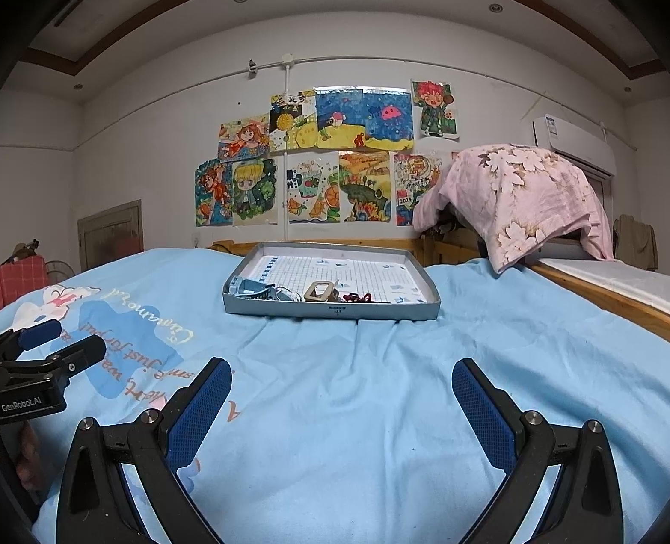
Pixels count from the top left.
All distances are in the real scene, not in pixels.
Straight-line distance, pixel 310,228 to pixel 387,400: 1.18 metres.
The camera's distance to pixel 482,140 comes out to 1.17 metres.
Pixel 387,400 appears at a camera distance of 0.20 metres.
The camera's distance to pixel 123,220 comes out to 1.38 metres.
